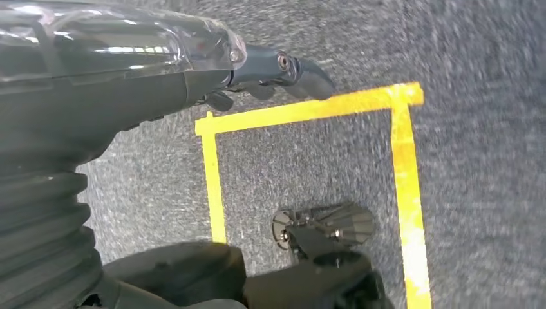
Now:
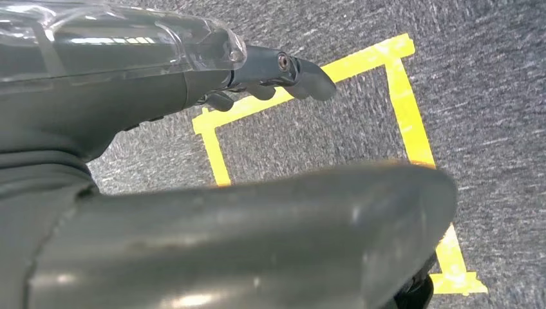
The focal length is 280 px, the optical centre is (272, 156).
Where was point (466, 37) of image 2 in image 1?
[474, 98]
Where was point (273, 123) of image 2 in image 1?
[273, 141]
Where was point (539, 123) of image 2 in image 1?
[529, 197]
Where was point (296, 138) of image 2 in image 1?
[292, 160]
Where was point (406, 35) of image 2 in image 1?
[417, 84]
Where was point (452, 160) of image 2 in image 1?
[440, 214]
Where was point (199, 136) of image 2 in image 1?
[199, 138]
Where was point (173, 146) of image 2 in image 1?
[172, 142]
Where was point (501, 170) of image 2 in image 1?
[484, 234]
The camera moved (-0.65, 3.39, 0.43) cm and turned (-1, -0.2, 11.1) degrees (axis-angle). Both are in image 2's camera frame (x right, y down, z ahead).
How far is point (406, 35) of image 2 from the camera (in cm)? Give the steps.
In image 1: (417, 84)
Lens distortion: small
Corrected for the turn = (417, 84) rotated by (1, 0.2, -11.1) degrees = (402, 52)
Shift in y = 52 − 35 = 17 px
Pixels from centre = 52 − 156 = -104 px
Depth = (focal length × move down − pixels from centre × move ahead) ÷ shift = (280 × 3.39 − (-104) × 0.43) ÷ 17 = (949.2 − (-44.72)) ÷ 17 = 993.92 ÷ 17 = 58.5 cm
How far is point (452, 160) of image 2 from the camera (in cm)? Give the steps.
In image 1: (440, 214)
Lens distortion: small
Corrected for the turn = (440, 214) rotated by (1, 0.2, -11.1) degrees = (448, 176)
Shift in y = 176 − 160 = 16 px
Pixels from centre = 176 − 156 = 20 px
Depth = (focal length × move down − pixels from centre × move ahead) ÷ shift = (280 × 3.39 − 20 × 0.43) ÷ 16 = (949.2 − 8.6) ÷ 16 = 940.6 ÷ 16 = 58.8 cm
